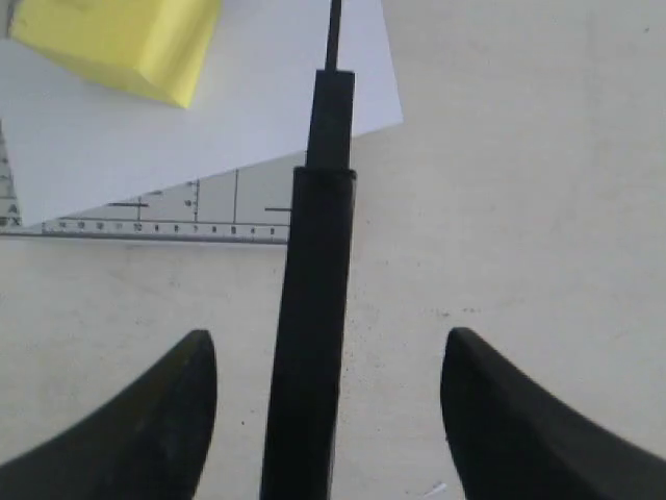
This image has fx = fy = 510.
**After a 10 cm push forward along its pointing axis, is the end effector still shy of the paper seen at x=208, y=115? True or false?**
True

**what depth is the yellow cube seen at x=114, y=36 at
Round it.**
Around 21 cm

**How far should the hand move laterally to line up with the paper seen at x=208, y=115? Round it.**
Left: 6 cm

**Is the paper seen at x=208, y=115 higher or lower than the gripper's aim point in the wrist camera, and by what distance? Round it.**
Up: 3 cm

**Report fingertip-to-grey trimmer seen at x=156, y=213 range. Round it.**
Around 18 cm

